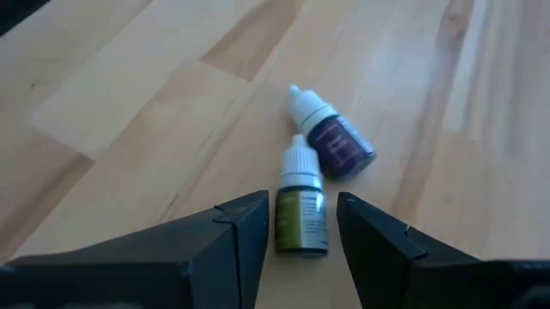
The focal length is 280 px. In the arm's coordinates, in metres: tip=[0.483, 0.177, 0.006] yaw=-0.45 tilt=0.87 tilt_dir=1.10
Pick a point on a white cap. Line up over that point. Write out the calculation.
White cap: at (301, 174)
Where the gripper would land: (306, 202)
Error right in the picture ≈ -0.003 m
Error up in the picture ≈ 0.008 m
Picture right, in the arm's axes = (cos(yaw), sin(yaw)) = (cos(-0.45), sin(-0.45)) = (0.900, -0.435)
Picture up, in the arm's axes = (-sin(yaw), cos(yaw)) = (0.435, 0.900)
Move = error right × picture right + error up × picture up = -0.003 × (0.900, -0.435) + 0.008 × (0.435, 0.900) = (0.001, 0.009) m
Target = tip + move = (0.483, 0.177) + (0.001, 0.009) = (0.484, 0.186) m
Length of the move = √(0.001² + 0.009²) = 0.009 m
Lined up already (within 0.02 m)? 0.009 < 0.02, so yes
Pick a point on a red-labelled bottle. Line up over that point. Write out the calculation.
Red-labelled bottle: at (346, 153)
Where the gripper would land: (306, 202)
Error right in the picture ≈ 0.015 m
Error up in the picture ≈ 0.016 m
Picture right, in the arm's axes = (cos(yaw), sin(yaw)) = (cos(-0.45), sin(-0.45)) = (0.900, -0.435)
Picture up, in the arm's axes = (-sin(yaw), cos(yaw)) = (0.435, 0.900)
Move = error right × picture right + error up × picture up = 0.015 × (0.900, -0.435) + 0.016 × (0.435, 0.900) = (0.020, 0.008) m
Target = tip + move = (0.483, 0.177) + (0.020, 0.008) = (0.503, 0.185) m
Length of the move = √(0.020² + 0.008²) = 0.022 m
Lined up already (within 0.02 m)? 0.022 ≥ 0.02, so no
